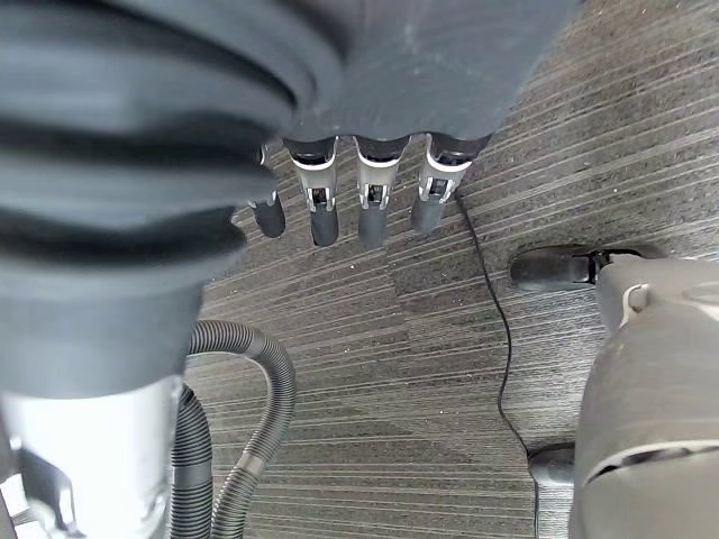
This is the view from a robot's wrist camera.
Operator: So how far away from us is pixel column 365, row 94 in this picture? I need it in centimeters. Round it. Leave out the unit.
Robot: 8
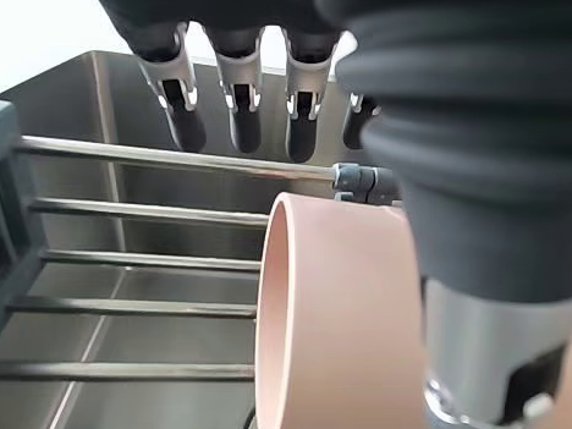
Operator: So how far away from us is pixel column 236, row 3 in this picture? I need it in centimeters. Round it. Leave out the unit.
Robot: 8
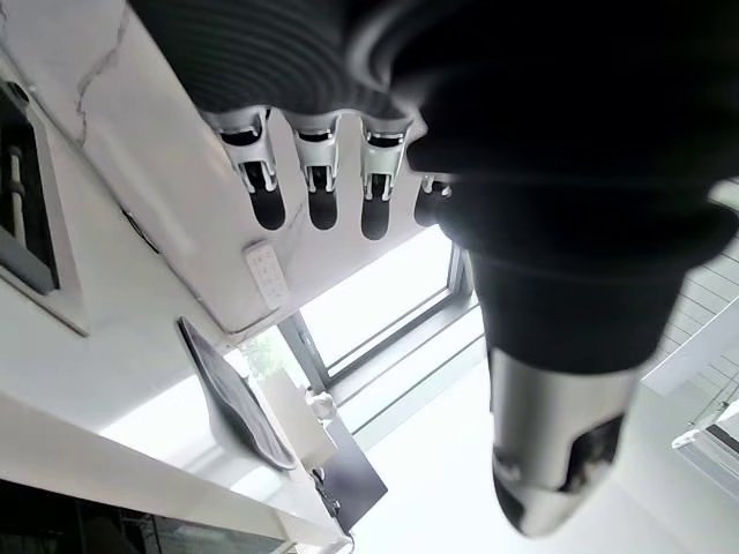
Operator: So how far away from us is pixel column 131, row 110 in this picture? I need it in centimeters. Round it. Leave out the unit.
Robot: 56
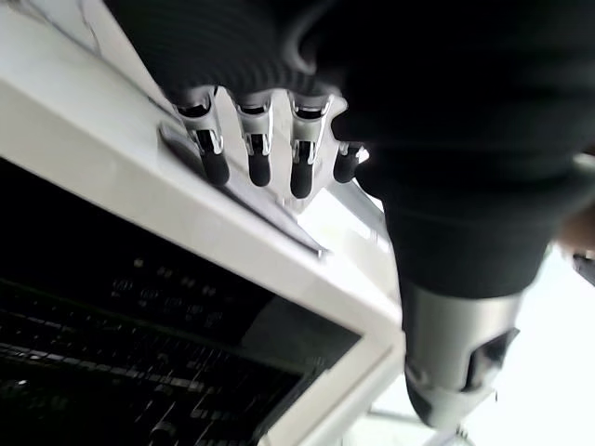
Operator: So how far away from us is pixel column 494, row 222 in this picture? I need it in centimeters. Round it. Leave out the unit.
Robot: 9
